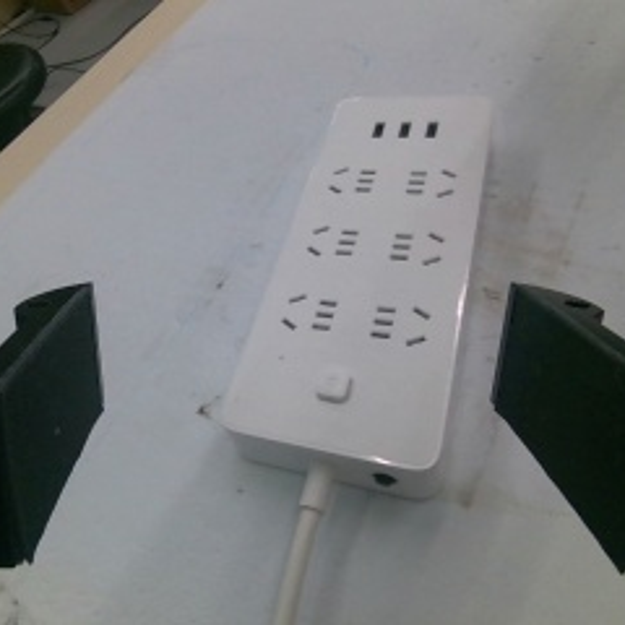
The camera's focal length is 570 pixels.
How wide does the white plug adapter at (337,399) measure in centimeters? Round it.
8 cm.
